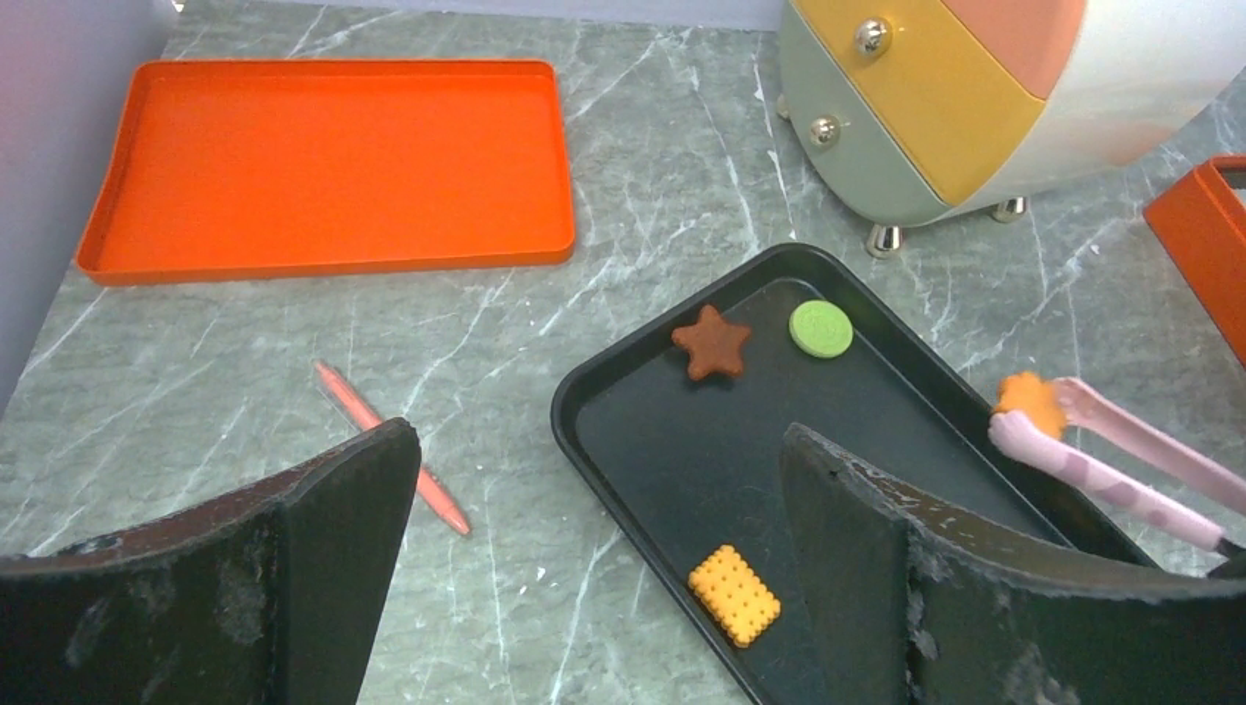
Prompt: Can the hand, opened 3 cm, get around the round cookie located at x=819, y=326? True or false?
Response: false

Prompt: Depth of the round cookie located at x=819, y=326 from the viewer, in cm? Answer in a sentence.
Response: The round cookie located at x=819, y=326 has a depth from the camera of 44.1 cm.

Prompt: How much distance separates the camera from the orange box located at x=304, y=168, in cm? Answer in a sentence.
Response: Seen from the camera, the orange box located at x=304, y=168 lies at a depth of 47.0 cm.

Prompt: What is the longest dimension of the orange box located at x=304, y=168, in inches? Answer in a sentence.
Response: End to end, the orange box located at x=304, y=168 spans about 12.8 in.

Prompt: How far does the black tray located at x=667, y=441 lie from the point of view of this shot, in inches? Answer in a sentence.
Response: Along the camera's viewing axis, the black tray located at x=667, y=441 is 15.7 in out.

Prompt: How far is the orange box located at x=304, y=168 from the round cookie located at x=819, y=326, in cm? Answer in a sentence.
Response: As the crow flies, the orange box located at x=304, y=168 to the round cookie located at x=819, y=326 is 39.4 cm.

